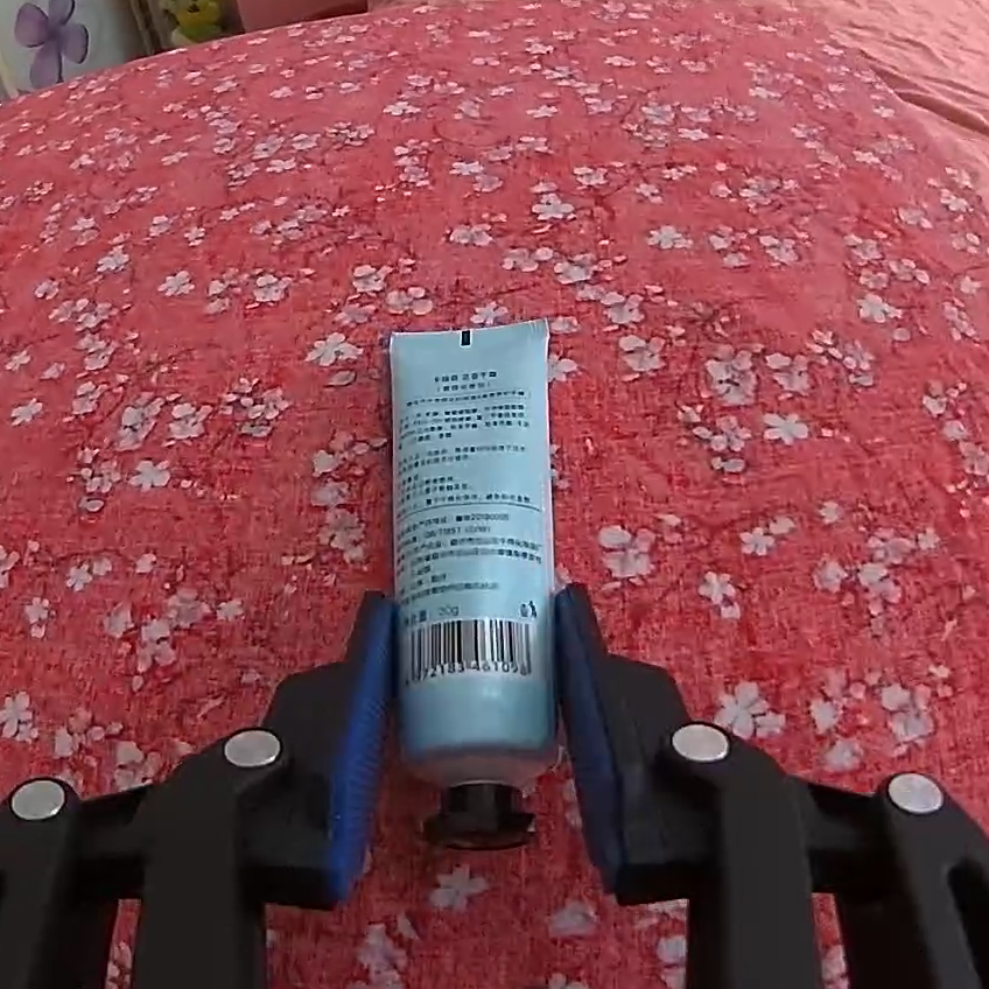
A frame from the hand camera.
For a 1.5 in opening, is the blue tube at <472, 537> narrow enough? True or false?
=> true
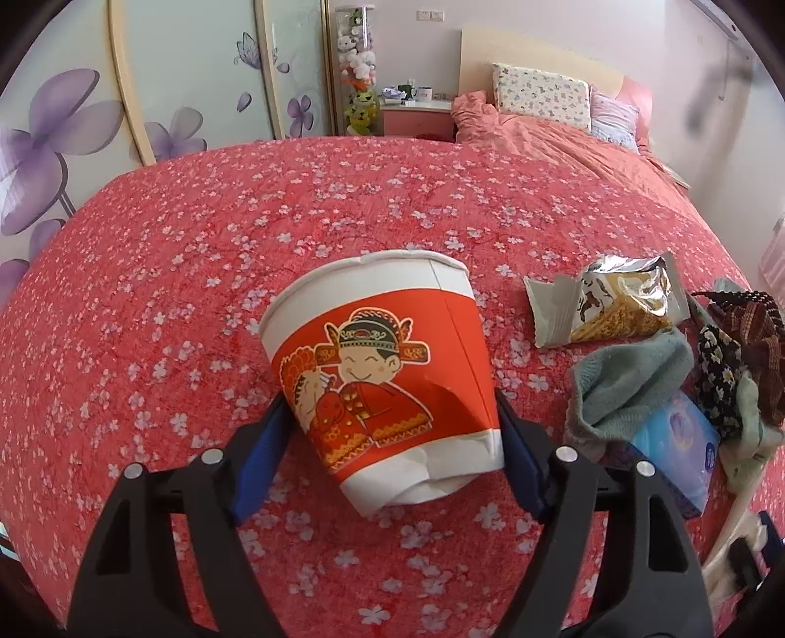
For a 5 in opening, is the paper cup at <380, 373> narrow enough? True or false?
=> true
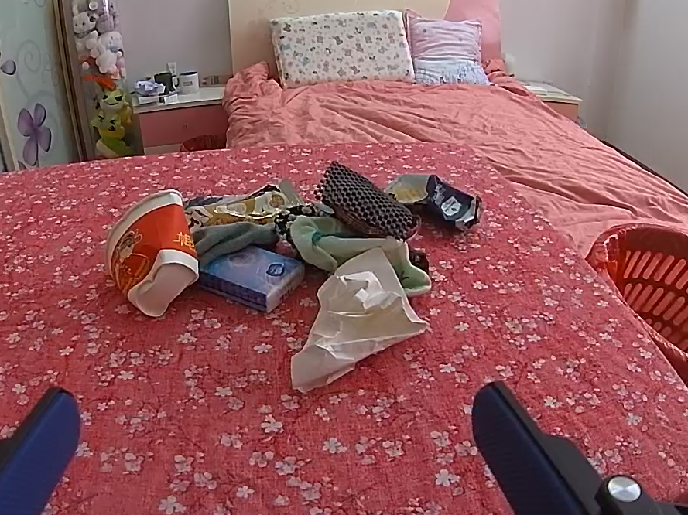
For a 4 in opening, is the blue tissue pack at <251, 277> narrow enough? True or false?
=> true
